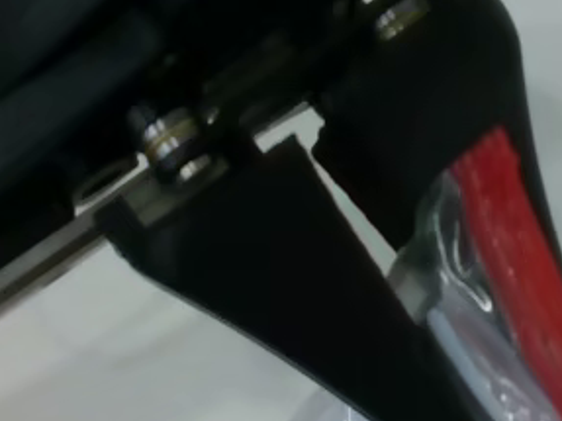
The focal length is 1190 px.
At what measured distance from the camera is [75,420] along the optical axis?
1.400 feet

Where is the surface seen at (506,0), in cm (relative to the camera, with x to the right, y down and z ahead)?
(8.0, -7.5, 42.2)

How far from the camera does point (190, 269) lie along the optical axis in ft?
0.489

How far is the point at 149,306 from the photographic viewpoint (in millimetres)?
436

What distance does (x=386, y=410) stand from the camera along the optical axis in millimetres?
152

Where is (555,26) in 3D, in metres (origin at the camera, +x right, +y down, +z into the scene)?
(0.093, -0.062, 0.401)

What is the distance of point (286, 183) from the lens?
148 millimetres

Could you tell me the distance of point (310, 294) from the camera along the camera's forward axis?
0.491 ft

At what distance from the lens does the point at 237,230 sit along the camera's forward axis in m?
0.148

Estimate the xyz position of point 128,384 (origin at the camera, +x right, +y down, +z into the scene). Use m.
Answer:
(-0.054, 0.061, 0.421)

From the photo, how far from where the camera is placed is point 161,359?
418 mm

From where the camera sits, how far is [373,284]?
150 mm
